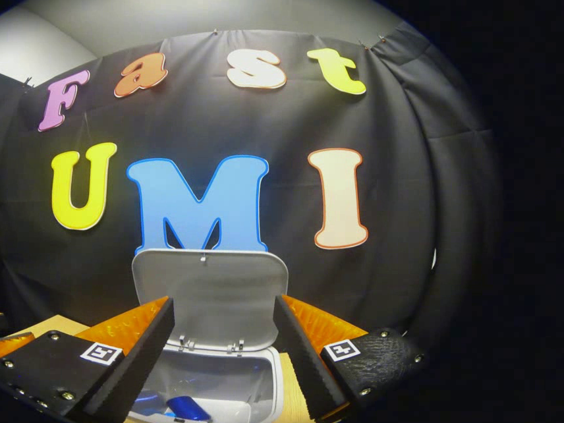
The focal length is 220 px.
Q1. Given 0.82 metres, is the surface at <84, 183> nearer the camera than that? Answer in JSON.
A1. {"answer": true}

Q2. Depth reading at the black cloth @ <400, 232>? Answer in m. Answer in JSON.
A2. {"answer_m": 0.559}

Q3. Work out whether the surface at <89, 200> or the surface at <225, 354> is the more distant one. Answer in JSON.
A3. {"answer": "surface at <89, 200>"}

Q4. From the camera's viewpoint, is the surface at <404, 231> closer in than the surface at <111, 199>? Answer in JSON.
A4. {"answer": false}

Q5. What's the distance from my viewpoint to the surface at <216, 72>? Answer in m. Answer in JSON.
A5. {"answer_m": 0.469}

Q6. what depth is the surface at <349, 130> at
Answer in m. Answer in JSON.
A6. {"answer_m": 0.544}

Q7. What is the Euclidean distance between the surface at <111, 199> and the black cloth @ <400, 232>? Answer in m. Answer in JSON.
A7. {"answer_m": 0.798}

